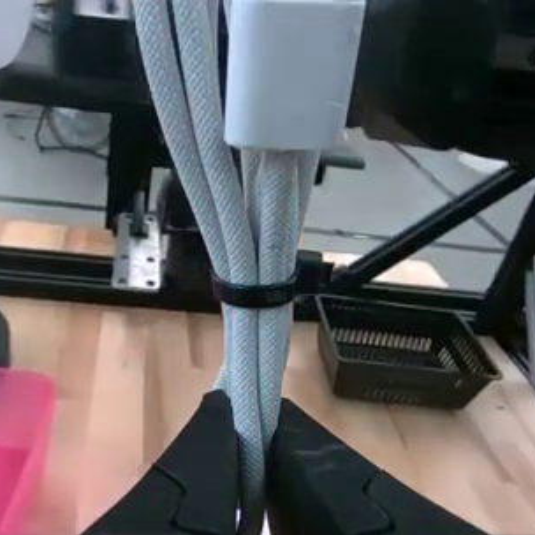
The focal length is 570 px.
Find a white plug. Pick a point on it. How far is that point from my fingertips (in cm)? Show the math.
Where the fingertips would meet: pixel (249, 421), depth ≈ 11.0 cm
White plug: pixel (294, 65), depth ≈ 7.7 cm
Ahead = object depth - fingertip depth = 7.7 - 11.0 = -3.3 cm
Right of the fingertips ≈ 0.3 cm
Down from the fingertips ≈ -5.4 cm
Straight-line distance = √(ahead² + right² + down²) = √((-3.3)² + 0.3² + (-5.4)²) = 6.3 cm
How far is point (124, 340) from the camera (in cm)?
56.2
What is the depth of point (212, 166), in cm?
8.3
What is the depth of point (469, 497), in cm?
45.1
